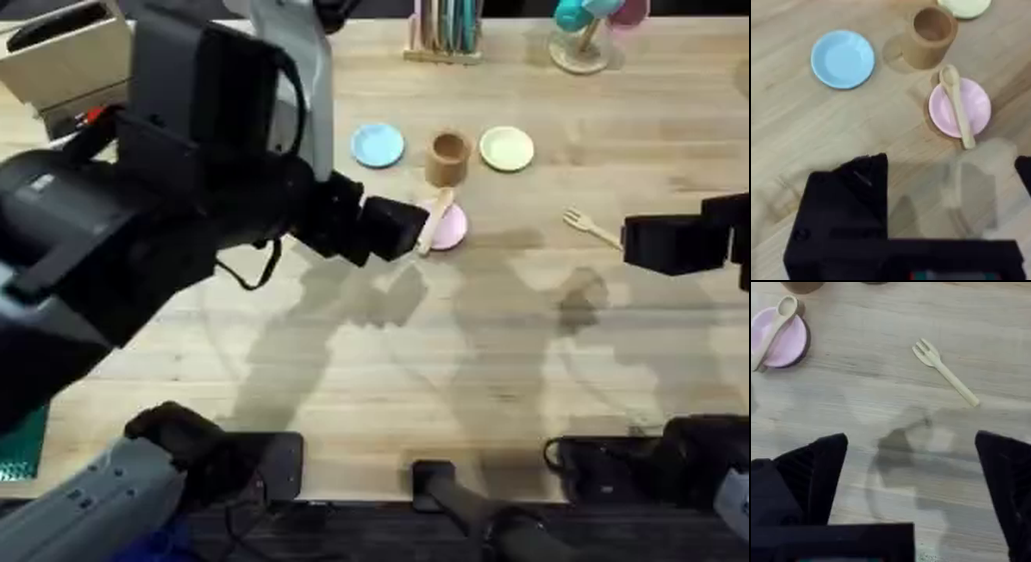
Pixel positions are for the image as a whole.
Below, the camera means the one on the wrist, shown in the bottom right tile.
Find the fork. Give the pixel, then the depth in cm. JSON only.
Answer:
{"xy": [946, 371], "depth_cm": 35.8}

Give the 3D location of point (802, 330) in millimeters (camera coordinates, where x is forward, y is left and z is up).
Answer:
(376, 114, 119)

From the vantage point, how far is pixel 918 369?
369 millimetres

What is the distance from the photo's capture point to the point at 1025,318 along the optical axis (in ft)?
1.165

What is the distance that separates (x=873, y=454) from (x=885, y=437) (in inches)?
1.07

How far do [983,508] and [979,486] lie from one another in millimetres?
29

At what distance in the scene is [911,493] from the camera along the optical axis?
371 mm

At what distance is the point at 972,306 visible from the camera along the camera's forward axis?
362 mm

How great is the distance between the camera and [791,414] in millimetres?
388

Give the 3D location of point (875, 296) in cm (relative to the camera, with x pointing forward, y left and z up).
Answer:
(37.5, 2.1, 16.6)

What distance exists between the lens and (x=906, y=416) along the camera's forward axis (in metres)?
0.371

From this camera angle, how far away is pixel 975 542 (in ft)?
1.188

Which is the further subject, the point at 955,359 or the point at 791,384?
the point at 791,384

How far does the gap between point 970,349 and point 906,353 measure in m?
0.084

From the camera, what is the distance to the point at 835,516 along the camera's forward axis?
38.2cm

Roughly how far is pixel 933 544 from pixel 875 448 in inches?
5.75

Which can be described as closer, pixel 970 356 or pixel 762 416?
pixel 970 356
